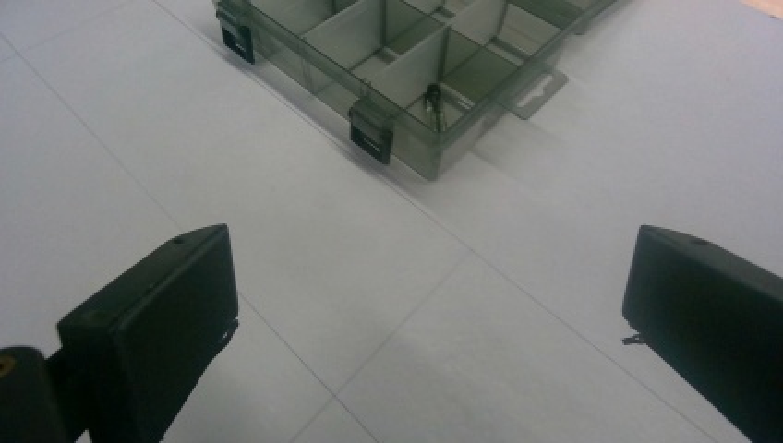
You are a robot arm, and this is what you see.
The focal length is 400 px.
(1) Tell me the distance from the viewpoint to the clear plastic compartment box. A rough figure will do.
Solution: 9 inches
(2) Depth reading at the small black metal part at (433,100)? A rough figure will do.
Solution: 10 inches
